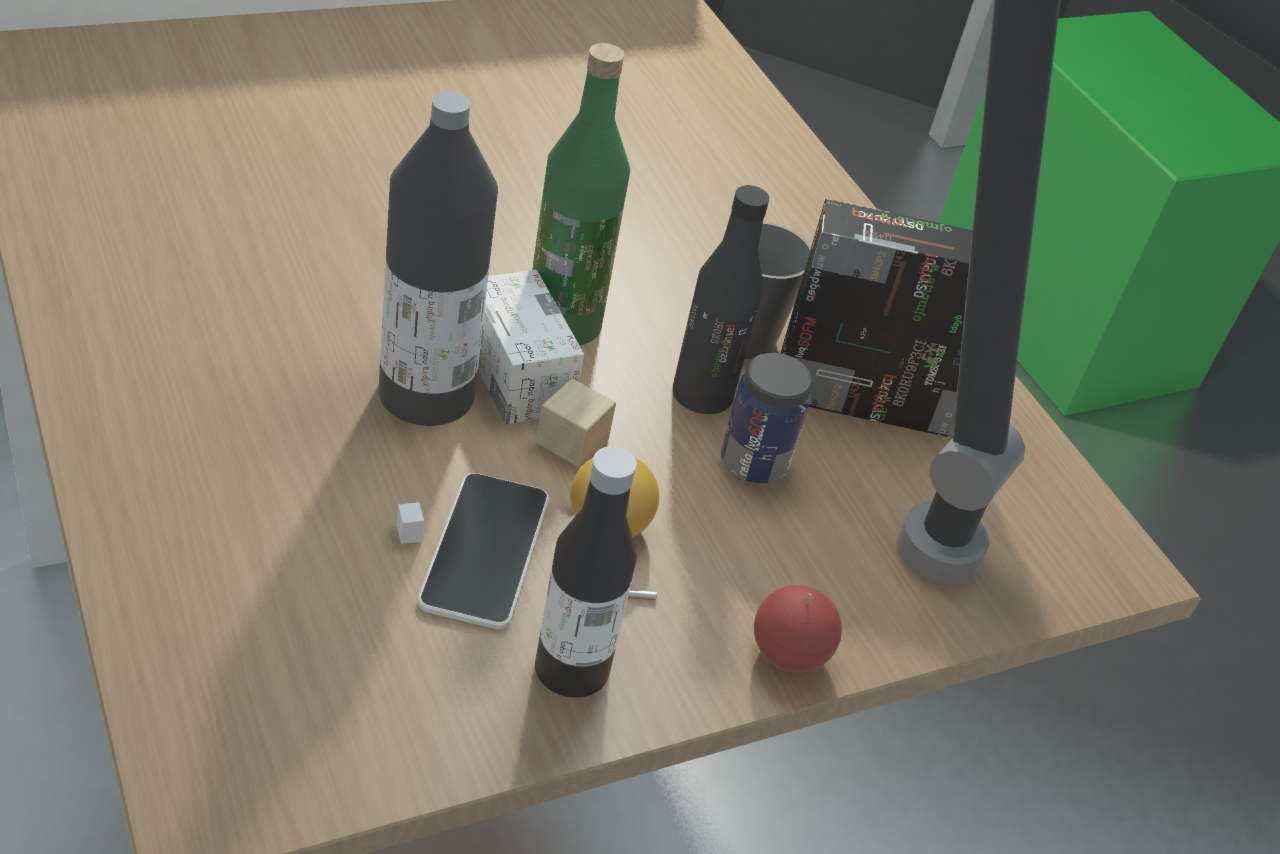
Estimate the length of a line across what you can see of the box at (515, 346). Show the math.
Actual size ≈ 9.3 cm
Edge pixels: (478, 365), (565, 322)
Size in the image = √((565 − 478)² + (365 − 322)²) = 97 px
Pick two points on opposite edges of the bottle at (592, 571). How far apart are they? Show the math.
Actual size ≈ 5.9 cm
Edge pixels: (552, 563), (631, 579)
Size in the image = √((631 − 552)² + (579 − 563)²) = 81 px
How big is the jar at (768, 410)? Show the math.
Actual size ≈ 11.9 cm
Edge pixels: (750, 481), (784, 355)
Size in the image = √((784 − 750)² + (481 − 355)²) = 131 px
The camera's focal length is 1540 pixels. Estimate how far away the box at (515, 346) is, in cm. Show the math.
Depth = focal length × actual size / size in the image = 1540 × 9.3 / 97 = 147.6 cm
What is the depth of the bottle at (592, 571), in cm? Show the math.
Depth = focal length × actual size / size in the image = 1540 × 5.9 / 81 = 112.2 cm
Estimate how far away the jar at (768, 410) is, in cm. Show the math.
Depth = focal length × actual size / size in the image = 1540 × 11.9 / 131 = 139.9 cm
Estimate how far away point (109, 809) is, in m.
2.059
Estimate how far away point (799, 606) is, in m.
1.215
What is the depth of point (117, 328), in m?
1.415
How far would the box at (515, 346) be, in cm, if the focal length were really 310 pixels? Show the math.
Depth = focal length × actual size / size in the image = 310 × 9.3 / 97 = 29.7 cm
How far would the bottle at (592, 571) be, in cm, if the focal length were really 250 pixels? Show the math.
Depth = focal length × actual size / size in the image = 250 × 5.9 / 81 = 18.2 cm
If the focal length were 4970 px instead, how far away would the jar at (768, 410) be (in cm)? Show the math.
Depth = focal length × actual size / size in the image = 4970 × 11.9 / 131 = 451.5 cm
